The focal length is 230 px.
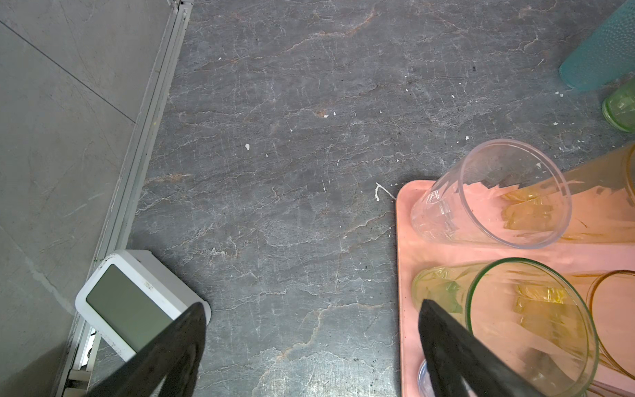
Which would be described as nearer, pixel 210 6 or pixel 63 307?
pixel 63 307

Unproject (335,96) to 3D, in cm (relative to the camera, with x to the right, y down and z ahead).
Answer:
(2.8, -15.6, 36.6)

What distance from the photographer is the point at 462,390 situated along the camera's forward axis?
73 mm

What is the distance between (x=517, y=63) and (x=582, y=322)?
0.39m

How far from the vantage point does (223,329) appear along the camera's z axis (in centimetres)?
29.5

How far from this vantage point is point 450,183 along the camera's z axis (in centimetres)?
19.7

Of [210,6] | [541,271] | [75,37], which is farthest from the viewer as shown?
[210,6]

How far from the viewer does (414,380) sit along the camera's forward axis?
27.9cm

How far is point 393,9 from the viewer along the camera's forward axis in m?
0.41

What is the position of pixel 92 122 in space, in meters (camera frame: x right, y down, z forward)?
(-0.342, -0.109, 0.338)

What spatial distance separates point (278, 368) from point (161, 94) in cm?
42.8

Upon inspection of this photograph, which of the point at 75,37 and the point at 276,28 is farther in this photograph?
the point at 276,28

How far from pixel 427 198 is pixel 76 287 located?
1.650ft

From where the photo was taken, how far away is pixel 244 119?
36.0 cm

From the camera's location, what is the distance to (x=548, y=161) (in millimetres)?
188

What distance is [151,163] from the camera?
34.6 centimetres

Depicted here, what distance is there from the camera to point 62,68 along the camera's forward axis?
29.0 centimetres

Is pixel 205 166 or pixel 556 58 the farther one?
pixel 556 58

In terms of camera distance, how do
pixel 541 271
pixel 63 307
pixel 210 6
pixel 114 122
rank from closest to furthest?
pixel 541 271 < pixel 63 307 < pixel 114 122 < pixel 210 6

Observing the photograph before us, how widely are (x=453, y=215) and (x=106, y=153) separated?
19.46 inches

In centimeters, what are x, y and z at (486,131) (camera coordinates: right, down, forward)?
(25.5, -9.5, 35.0)

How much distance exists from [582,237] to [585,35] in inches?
15.13

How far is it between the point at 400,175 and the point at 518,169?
140 mm
